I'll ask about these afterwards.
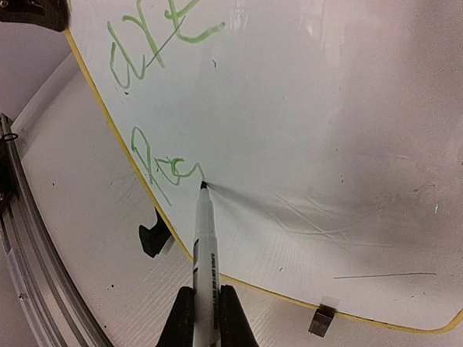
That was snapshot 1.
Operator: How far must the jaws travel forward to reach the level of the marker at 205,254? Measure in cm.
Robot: 1.4 centimetres.
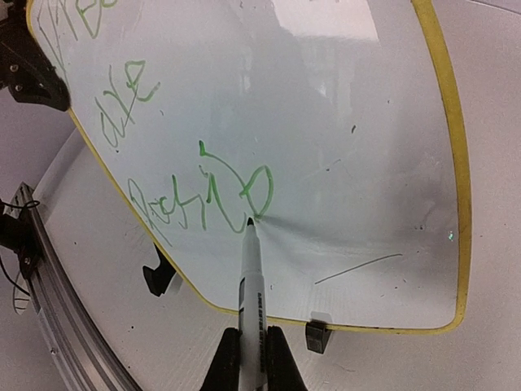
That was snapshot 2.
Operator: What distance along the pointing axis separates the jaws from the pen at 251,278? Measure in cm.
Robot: 2.1 centimetres.
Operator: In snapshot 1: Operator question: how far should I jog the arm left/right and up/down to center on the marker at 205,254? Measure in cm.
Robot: Left: 0.3 centimetres, up: 0.9 centimetres.
